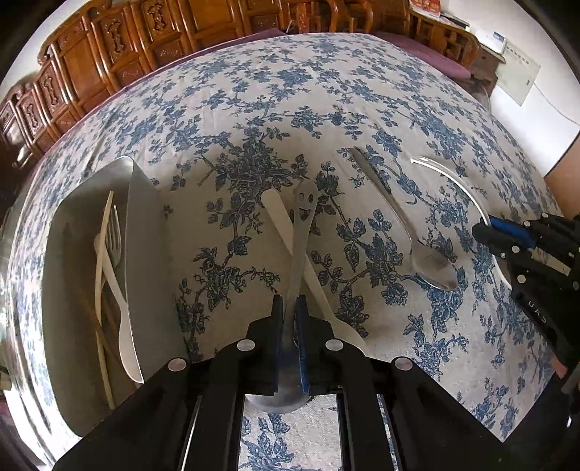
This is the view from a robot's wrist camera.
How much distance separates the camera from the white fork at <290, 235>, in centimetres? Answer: Looks like 15.5 centimetres.
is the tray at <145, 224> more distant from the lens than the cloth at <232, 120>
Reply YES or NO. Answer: NO.
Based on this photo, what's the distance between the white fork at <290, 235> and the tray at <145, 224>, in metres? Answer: Just about 0.102 metres.
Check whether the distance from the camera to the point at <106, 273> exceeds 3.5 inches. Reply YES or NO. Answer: YES.
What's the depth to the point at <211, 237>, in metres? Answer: Around 0.159 metres.
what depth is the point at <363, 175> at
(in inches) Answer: Somewhere near 6.8 inches.
